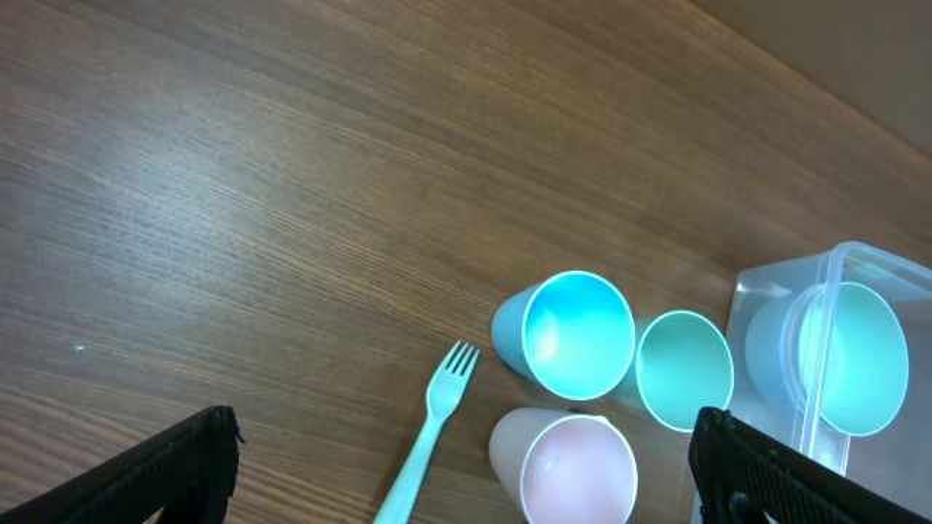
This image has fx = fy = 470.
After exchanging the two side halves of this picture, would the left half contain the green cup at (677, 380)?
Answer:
yes
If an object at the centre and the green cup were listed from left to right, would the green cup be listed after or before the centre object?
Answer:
after
